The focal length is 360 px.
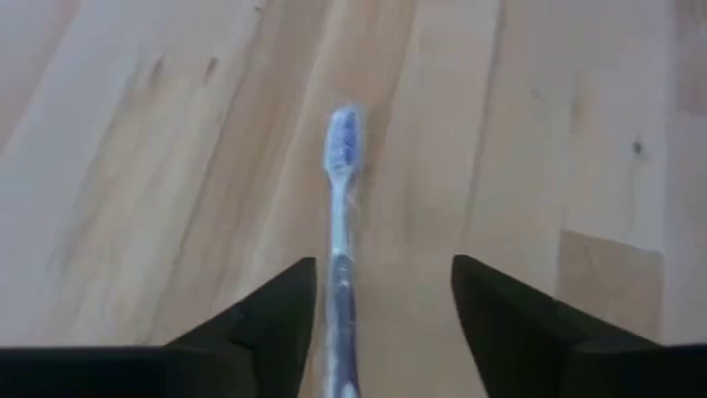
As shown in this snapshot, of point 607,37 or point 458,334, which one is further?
point 607,37

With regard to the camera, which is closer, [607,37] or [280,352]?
[280,352]

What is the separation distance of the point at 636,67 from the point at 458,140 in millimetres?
105

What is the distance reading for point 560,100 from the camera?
0.18m

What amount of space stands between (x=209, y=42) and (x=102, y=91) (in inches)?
2.28

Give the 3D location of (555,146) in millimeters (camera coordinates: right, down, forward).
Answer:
(96, -27, 172)

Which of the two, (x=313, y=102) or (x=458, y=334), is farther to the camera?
(x=313, y=102)

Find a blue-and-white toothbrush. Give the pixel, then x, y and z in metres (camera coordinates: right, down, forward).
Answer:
(338, 221), at (-0.008, 0.009, 0.161)

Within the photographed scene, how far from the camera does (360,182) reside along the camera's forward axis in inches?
6.54

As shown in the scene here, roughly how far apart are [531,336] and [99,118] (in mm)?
201

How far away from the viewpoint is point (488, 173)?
0.17 m

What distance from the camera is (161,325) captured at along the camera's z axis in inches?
5.87

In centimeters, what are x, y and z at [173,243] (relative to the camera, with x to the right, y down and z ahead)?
(-8.0, 1.8, 15.8)

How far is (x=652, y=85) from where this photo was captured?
0.18 m

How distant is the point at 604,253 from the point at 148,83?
231 mm

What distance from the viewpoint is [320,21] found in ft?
0.62

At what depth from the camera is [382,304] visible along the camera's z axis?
0.15m

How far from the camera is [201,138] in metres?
0.17
